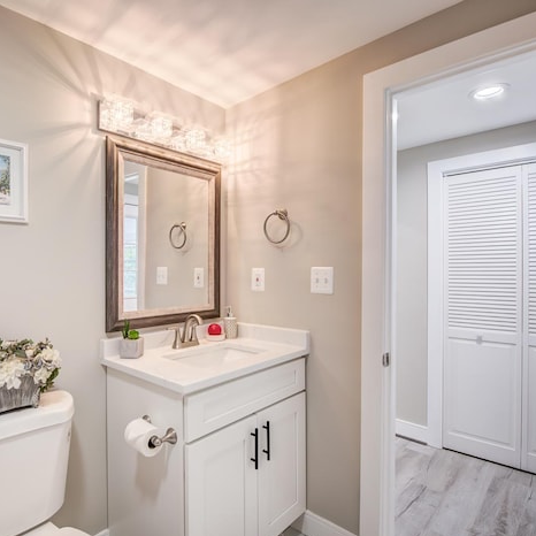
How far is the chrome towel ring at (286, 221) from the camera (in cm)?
194.1
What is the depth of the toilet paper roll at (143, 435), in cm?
128.5
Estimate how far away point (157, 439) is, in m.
1.29
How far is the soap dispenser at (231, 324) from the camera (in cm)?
209.2
